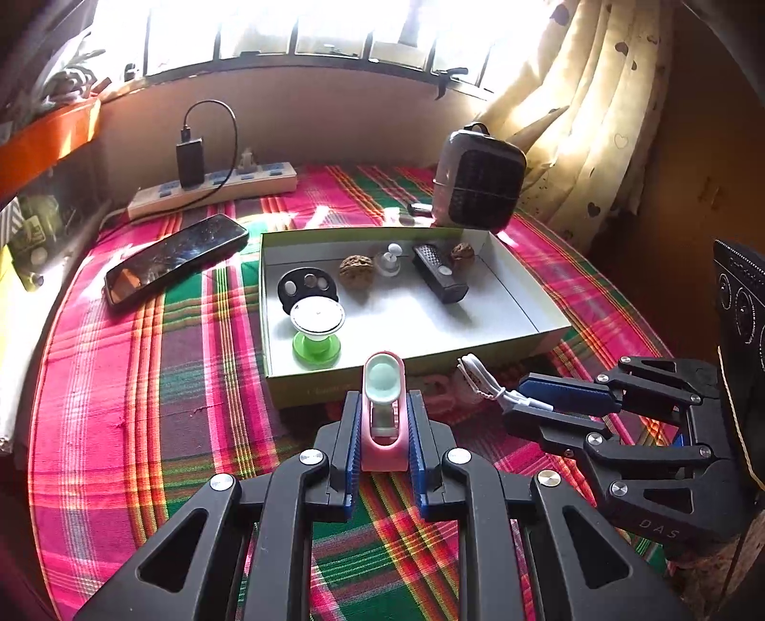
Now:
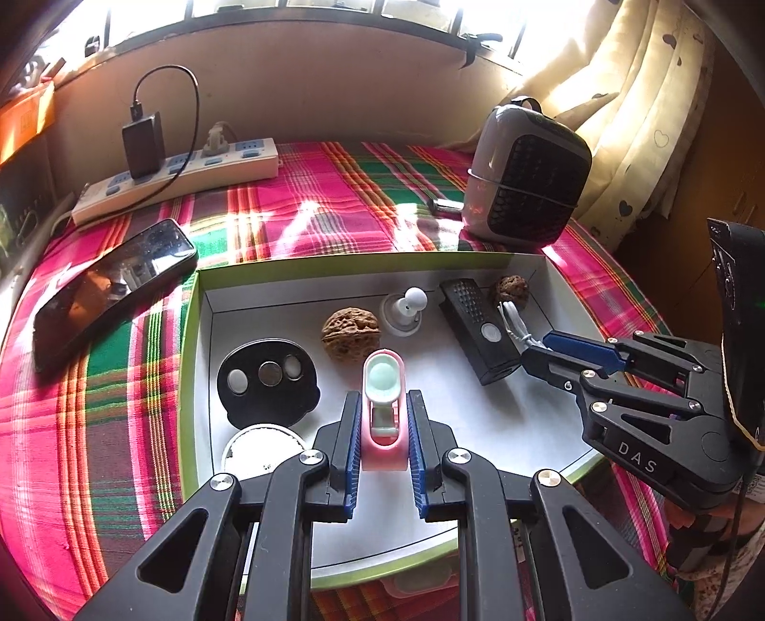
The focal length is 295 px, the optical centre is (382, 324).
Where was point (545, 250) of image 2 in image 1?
[499, 234]
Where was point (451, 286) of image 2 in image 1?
[418, 247]
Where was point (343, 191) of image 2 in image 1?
[345, 200]
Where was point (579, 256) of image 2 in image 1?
[532, 240]
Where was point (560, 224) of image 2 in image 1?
[506, 213]
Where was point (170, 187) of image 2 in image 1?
[215, 194]
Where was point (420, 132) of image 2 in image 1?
[403, 156]
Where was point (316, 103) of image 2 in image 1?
[320, 135]
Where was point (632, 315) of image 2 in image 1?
[581, 281]
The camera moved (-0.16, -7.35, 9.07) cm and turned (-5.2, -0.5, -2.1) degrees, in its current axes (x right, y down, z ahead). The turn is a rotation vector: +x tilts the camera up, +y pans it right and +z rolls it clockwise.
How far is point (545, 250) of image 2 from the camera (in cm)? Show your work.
In image 1: (499, 234)
Lens distortion: too large to triangulate
Estimated depth ~ 28.6 cm
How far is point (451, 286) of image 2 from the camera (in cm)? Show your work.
In image 1: (418, 247)
Lens distortion: small
Corrected for the turn = (418, 247) rotated by (5.2, 0.5, 2.1) degrees = (425, 219)
Shift in y = 219 - 286 = -67 px
Pixels from centre = 219 - 324 = -105 px
Depth = (focal length * move down - pixels from centre * move ahead) / shift = (295 * (-7.35) - (-105) * 9.07) / (-67) = (-2168.25 - (-952.35)) / (-67) = -1215.9 / (-67) = 18.1 cm
